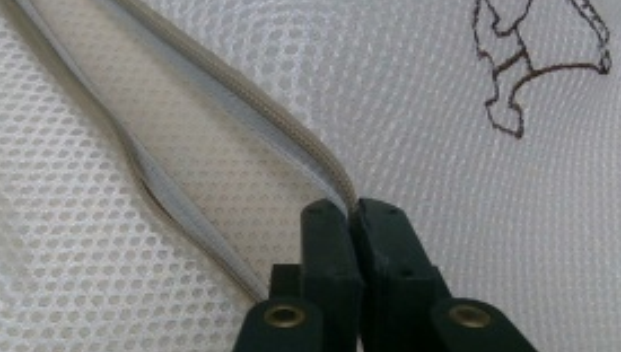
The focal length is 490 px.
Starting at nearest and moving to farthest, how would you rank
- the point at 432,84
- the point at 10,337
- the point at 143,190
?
the point at 10,337
the point at 143,190
the point at 432,84

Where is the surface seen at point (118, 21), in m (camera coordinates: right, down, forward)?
(-0.066, -0.053, 0.170)

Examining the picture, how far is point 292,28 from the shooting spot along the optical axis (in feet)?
0.528

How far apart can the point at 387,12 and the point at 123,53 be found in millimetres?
92

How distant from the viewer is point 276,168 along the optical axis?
15.6 cm

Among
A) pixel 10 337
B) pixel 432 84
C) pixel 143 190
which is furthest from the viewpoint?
pixel 432 84

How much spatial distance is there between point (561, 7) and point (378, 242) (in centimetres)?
17.0

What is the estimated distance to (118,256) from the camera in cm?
13.5

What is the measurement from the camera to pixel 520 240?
0.546 feet

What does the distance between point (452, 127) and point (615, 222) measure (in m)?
0.067

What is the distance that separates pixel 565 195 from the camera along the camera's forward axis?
0.178m

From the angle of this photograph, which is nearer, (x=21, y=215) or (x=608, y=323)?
(x=21, y=215)

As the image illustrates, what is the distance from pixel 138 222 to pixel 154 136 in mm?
29

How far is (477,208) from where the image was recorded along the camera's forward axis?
16.8cm

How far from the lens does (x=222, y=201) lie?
14.6cm

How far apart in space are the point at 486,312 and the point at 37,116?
14.0cm

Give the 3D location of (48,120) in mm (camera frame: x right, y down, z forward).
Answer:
(-80, -17, 150)

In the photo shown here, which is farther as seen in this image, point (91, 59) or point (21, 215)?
point (91, 59)

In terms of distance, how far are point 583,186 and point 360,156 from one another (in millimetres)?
88

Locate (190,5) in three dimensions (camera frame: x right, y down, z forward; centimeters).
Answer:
(-3.9, -5.6, 16.5)

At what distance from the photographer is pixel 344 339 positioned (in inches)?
3.07

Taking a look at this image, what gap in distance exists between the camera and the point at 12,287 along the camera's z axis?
0.404 feet

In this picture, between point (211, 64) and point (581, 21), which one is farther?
point (581, 21)
